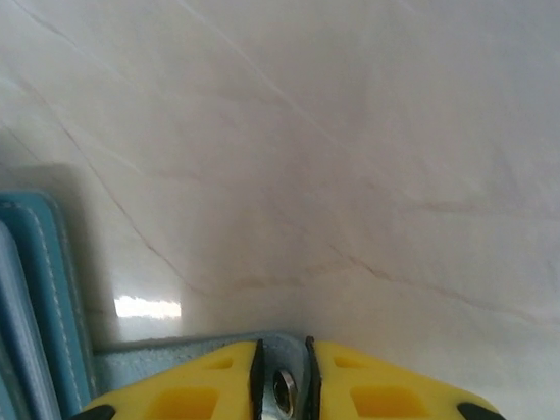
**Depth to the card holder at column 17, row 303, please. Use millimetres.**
75 millimetres

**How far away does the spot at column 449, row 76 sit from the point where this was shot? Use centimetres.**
7.6 centimetres

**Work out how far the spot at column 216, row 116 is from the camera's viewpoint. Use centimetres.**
7.9 centimetres

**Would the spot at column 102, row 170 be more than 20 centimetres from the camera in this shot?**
no

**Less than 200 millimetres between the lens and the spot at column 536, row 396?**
yes

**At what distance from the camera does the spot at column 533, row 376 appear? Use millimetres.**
94 millimetres

